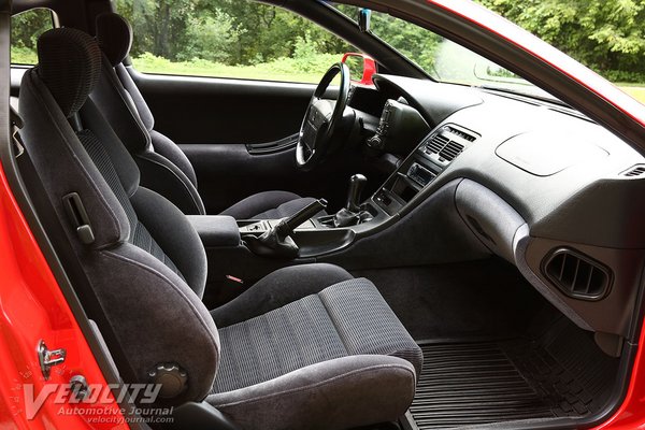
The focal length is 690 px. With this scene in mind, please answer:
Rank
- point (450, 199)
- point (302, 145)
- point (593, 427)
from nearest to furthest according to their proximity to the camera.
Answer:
point (593, 427) → point (450, 199) → point (302, 145)

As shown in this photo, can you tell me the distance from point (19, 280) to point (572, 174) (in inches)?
58.9

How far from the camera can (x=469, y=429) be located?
196 cm

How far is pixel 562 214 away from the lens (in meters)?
1.94

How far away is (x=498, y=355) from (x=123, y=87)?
1822 mm

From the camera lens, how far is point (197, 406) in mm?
1533

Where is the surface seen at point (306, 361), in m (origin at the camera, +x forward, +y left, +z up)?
(1.86, 0.04, -0.40)

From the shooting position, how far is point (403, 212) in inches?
110

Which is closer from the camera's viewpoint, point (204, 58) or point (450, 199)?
point (450, 199)

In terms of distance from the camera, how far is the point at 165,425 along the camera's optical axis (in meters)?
1.54

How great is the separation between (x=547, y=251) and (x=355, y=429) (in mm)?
769

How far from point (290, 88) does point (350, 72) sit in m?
0.90

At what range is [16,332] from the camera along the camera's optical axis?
1.20 metres

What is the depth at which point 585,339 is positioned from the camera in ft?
7.95

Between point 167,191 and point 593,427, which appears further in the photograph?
point 167,191

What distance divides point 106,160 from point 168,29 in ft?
9.56

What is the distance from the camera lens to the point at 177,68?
4230mm

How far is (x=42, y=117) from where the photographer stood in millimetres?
1417

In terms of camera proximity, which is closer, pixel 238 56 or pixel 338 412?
pixel 338 412

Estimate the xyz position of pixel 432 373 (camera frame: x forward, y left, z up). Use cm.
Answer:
(251, -40, -58)

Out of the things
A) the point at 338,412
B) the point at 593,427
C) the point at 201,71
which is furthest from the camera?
the point at 201,71

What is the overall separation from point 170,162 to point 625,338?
1.80 metres

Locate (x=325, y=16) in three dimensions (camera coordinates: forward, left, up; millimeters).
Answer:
(3303, -13, 948)
